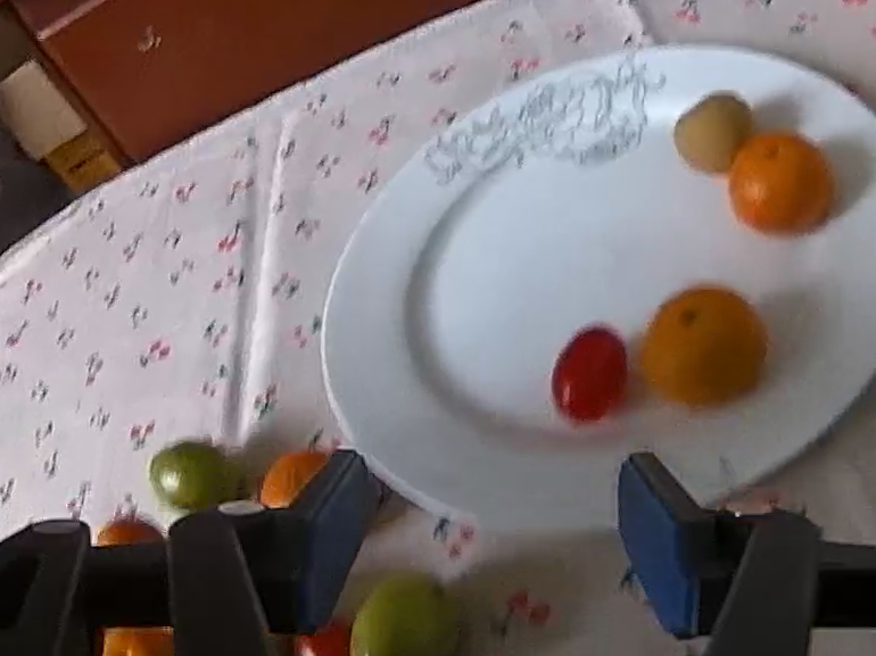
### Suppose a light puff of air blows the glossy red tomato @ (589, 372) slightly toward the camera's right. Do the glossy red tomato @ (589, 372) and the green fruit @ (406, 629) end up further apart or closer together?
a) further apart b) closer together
a)

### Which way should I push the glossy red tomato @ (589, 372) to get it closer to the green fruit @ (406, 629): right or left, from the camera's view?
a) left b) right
a)

